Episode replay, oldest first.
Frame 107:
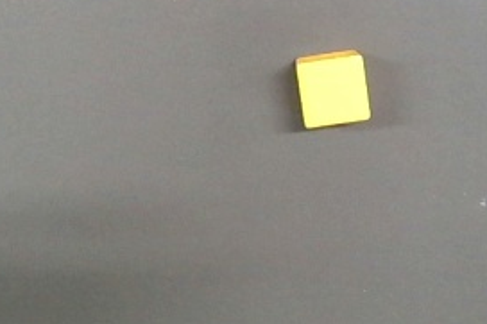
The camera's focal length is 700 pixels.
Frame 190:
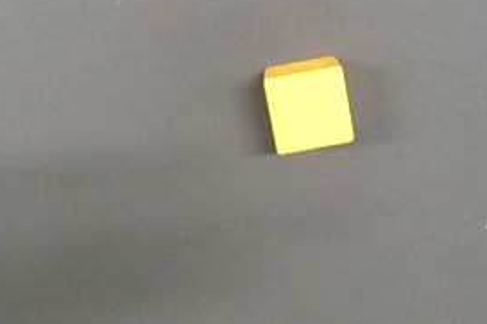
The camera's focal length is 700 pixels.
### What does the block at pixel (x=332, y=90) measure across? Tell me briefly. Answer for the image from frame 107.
Something like 5.3 cm.

